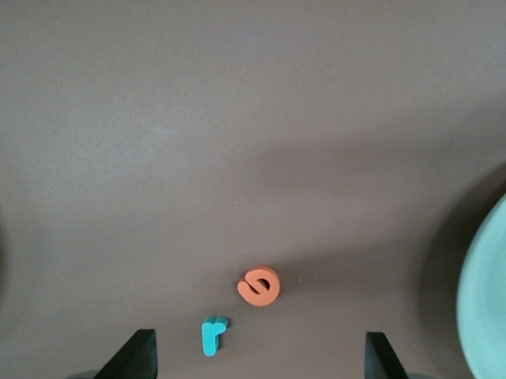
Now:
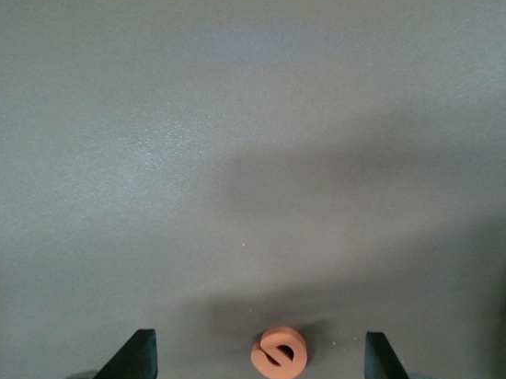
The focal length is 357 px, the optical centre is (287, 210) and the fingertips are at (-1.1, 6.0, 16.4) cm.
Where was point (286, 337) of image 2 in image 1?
[264, 273]
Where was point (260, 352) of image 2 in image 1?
[245, 283]
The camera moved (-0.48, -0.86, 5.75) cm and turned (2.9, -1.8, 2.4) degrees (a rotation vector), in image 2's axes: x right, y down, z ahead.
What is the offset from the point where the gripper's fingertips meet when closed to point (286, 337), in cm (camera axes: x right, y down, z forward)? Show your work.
Match in image 1: (264, 273)
Lens distortion: small
With the camera's turn undone = (264, 273) rotated by (-2.9, 1.8, -2.4) degrees = (278, 292)
Parallax in y = 292 - 337 = -45 px
Pixels from centre = 292 - 210 = 82 px
Depth = (focal length * move down - pixels from centre * move ahead) / parallax = (357 * (-0.86) - 82 * 5.75) / (-45) = (-307.02 - 471.5) / (-45) = -778.52 / (-45) = 17.3 cm
Right of the camera = (x - centre x) * depth / focal length = (286 - 287) * 17.3 / 357 = 0.0 cm
Down from the camera = (y - centre y) * depth / focal length = (337 - 210) * 17.3 / 357 = 6.2 cm
Offset = (right, down, depth) - fingertips = (0.0, 6.2, 17.3) - (-1.1, 6.0, 16.4) = (1.1, 0.2, 0.9) cm
If I closed now, would that point be between the fingertips? maybe
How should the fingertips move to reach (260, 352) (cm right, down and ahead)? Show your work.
Match in image 1: (245, 283)
Lens distortion: small
With the camera's turn undone = (245, 283) rotated by (-2.9, 1.8, -2.4) degrees = (259, 303)
Parallax in y = 303 - 352 = -49 px
Pixels from centre = 303 - 210 = 93 px
Depth = (focal length * move down - pixels from centre * move ahead) / parallax = (357 * (-0.86) - 93 * 5.75) / (-49) = (-307.02 - 534.75) / (-49) = -841.77 / (-49) = 17.2 cm
Right of the camera = (x - centre x) * depth / focal length = (260 - 287) * 17.2 / 357 = -1.3 cm
Down from the camera = (y - centre y) * depth / focal length = (352 - 210) * 17.2 / 357 = 6.8 cm
Offset = (right, down, depth) - fingertips = (-1.3, 6.8, 17.2) - (-1.1, 6.0, 16.4) = (-0.2, 0.8, 0.8) cm
If I closed now, would that point be between the fingertips? maybe
